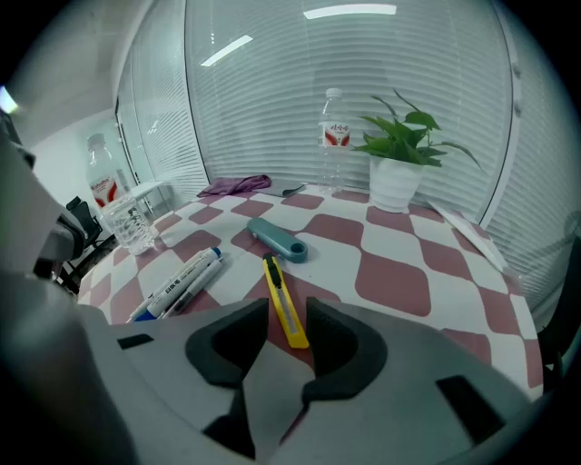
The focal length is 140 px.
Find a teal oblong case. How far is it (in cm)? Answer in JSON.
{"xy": [277, 239], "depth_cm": 16.8}
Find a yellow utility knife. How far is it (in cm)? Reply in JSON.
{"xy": [283, 310], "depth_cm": 10.8}
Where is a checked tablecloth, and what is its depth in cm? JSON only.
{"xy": [399, 282], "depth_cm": 11.6}
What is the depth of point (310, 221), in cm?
22.6
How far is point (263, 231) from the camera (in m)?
0.182
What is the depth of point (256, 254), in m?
0.172
